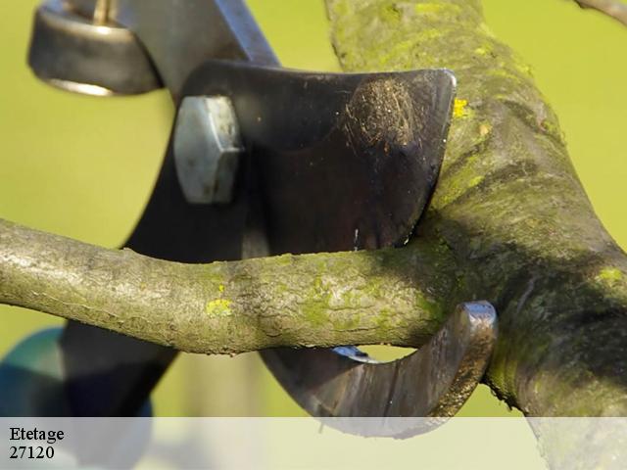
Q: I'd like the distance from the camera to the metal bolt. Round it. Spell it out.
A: thirty-two centimetres
